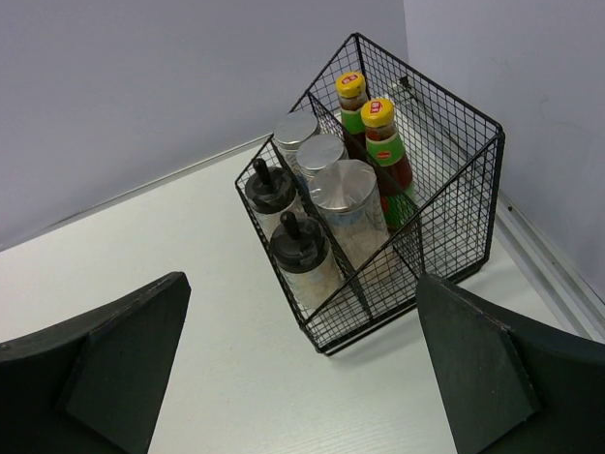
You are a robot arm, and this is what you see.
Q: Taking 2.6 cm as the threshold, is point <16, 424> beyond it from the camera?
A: yes
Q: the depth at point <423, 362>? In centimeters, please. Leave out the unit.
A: 43.6
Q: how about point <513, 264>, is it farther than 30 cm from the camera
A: yes
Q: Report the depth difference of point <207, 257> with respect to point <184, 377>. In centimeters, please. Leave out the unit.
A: 11.7
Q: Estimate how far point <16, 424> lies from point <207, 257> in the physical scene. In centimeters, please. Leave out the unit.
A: 57.8
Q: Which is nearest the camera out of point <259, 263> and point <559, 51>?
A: point <559, 51>
